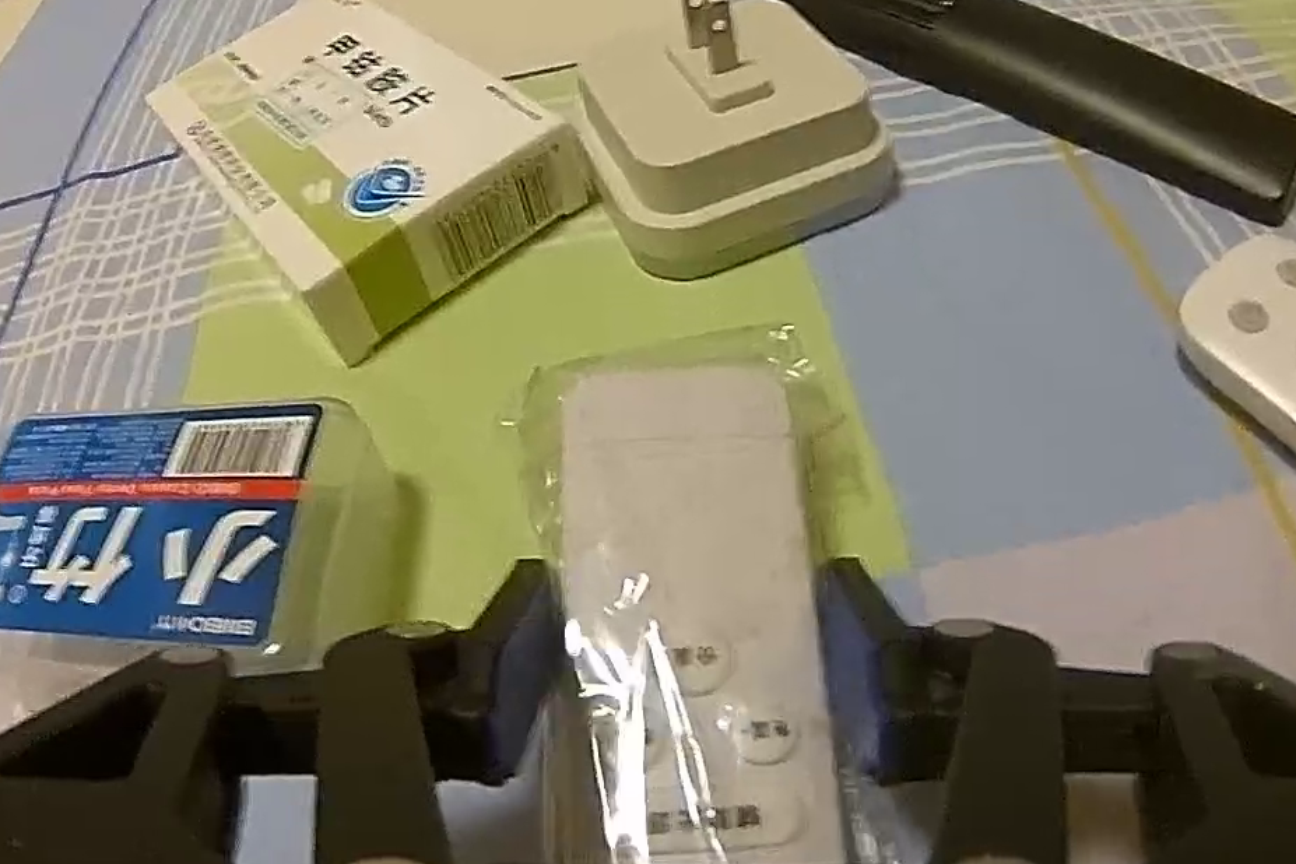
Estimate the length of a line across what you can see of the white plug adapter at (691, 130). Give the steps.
Real size ≈ 6.2 cm
Edge pixels: (594, 169), (855, 67)
Size in pixels = √((855 - 594)² + (169 - 67)²) = 280 px
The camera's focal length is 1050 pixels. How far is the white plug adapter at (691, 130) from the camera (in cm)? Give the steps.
Depth = focal length · real size / size in pixels = 1050 · 6.2 / 280 = 23.2 cm
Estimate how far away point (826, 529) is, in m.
0.181
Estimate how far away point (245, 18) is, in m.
0.337
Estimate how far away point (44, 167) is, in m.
0.299
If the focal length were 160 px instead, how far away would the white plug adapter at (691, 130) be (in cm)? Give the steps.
Depth = focal length · real size / size in pixels = 160 · 6.2 / 280 = 3.5 cm
